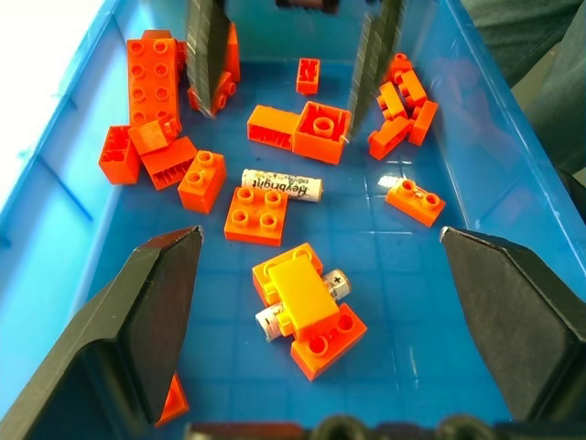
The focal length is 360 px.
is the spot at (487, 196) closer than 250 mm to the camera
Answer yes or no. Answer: Yes
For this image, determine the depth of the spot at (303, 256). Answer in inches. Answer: 6.3 in
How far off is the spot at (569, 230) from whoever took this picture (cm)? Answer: 14.3 cm
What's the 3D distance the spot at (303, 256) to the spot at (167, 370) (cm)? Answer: 9.2 cm
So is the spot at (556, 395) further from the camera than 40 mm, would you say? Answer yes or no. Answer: Yes
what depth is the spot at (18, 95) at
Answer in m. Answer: 0.256 m
